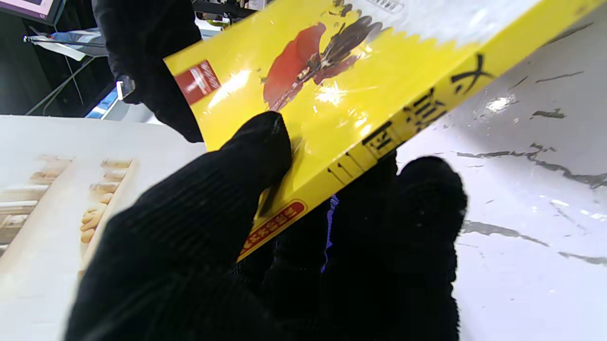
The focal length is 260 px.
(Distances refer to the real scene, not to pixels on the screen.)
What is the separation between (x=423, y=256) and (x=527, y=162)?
0.393 ft

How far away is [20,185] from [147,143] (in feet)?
1.328

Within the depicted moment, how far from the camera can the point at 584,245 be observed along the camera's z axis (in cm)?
12.0

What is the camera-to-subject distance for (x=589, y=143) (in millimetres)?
119

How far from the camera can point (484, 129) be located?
170 mm

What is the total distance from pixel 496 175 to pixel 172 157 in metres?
1.048

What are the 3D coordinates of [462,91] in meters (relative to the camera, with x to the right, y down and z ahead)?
(0.053, -0.028, 0.081)

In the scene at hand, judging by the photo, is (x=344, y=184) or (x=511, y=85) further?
(x=511, y=85)

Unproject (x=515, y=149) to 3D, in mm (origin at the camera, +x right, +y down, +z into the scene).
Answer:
(131, -17, 151)

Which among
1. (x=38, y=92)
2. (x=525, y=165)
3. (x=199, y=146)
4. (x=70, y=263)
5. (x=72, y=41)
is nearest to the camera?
(x=525, y=165)

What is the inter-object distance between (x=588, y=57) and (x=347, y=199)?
0.136 meters

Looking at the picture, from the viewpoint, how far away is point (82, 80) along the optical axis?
4.376m

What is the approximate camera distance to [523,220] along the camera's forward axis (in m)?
0.147

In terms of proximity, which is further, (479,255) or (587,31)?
(479,255)

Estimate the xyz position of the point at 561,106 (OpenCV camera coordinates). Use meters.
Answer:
(0.137, -0.037, 0.130)

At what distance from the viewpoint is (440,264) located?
7.9 cm

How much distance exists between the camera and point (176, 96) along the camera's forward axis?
0.214 m

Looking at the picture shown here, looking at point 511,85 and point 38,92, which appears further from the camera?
point 38,92

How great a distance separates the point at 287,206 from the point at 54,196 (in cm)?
101.5

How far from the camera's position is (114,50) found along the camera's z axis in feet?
0.617

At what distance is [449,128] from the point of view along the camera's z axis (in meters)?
0.199

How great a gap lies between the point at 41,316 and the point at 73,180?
47.5cm

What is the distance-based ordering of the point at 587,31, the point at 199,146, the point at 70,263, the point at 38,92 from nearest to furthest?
the point at 587,31, the point at 70,263, the point at 199,146, the point at 38,92
